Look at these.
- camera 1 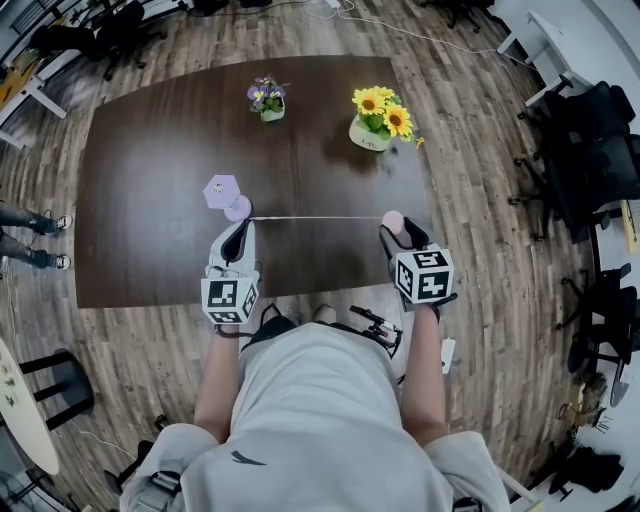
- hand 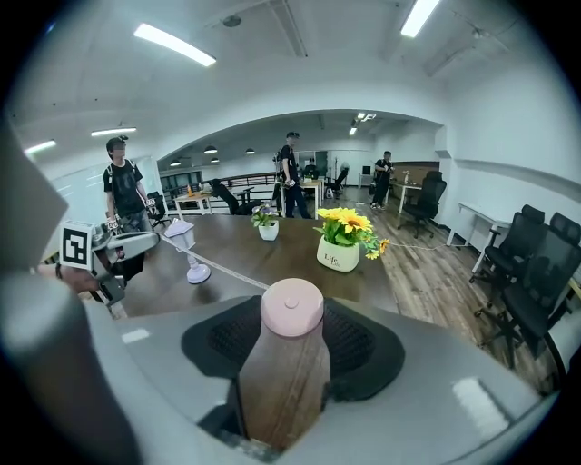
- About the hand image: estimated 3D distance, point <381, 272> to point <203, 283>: 20 inches.
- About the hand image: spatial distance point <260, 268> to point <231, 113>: 136 inches.
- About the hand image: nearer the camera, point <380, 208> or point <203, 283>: Point <203, 283>.
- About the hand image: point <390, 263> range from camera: 56 inches.
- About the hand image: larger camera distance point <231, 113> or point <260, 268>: Point <231, 113>.
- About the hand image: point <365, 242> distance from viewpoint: 13 inches.
